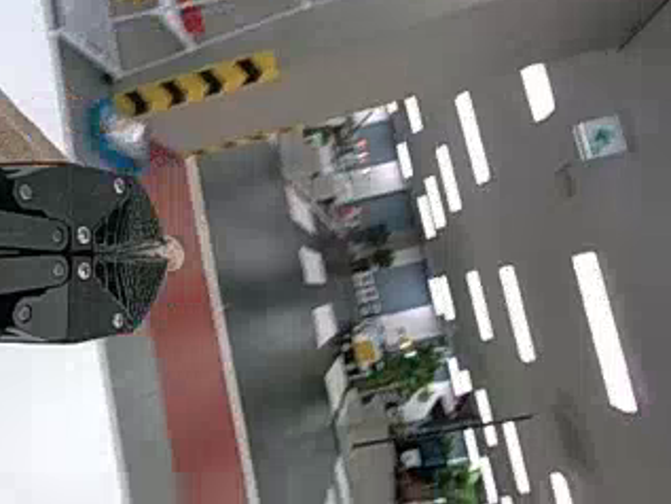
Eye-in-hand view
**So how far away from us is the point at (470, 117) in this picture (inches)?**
246.5in.

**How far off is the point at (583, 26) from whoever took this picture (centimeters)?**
233.7cm.

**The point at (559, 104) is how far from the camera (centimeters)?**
360.9cm.

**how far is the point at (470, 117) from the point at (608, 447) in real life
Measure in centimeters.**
417.9cm.

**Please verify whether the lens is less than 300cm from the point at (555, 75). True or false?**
False.

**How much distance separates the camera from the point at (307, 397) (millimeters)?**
5128mm.

